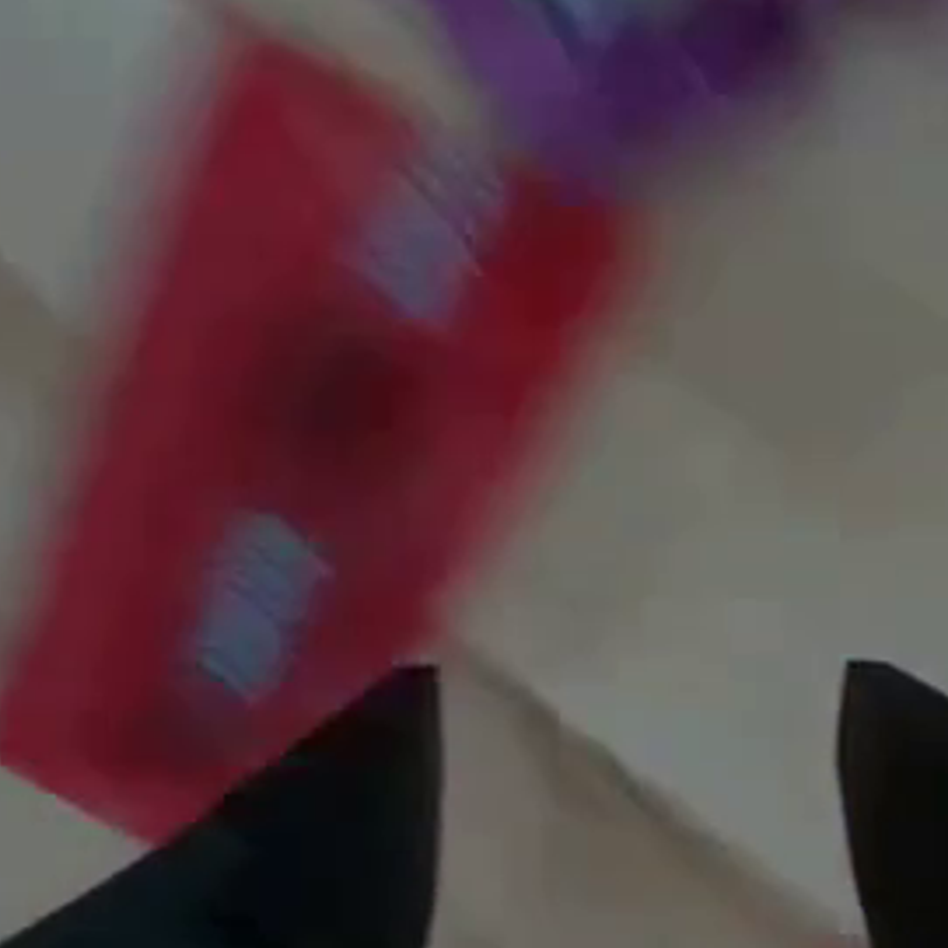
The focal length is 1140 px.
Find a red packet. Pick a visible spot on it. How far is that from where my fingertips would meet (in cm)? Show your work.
Where the fingertips would meet: pixel (624, 702), depth ≈ 10.9 cm
Red packet: pixel (376, 292), depth ≈ 14.7 cm
Ahead = object depth − fingertip depth = 14.7 − 10.9 = 3.8 cm
Right of the fingertips ≈ -2.8 cm
Down from the fingertips ≈ -4.6 cm
Total distance = √(ahead² + right² + down²) = √(3.8² + (-2.8)² + (-4.6)²) = 6.6 cm
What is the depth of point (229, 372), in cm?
15.3
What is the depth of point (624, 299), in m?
0.14
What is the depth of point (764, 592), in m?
0.16
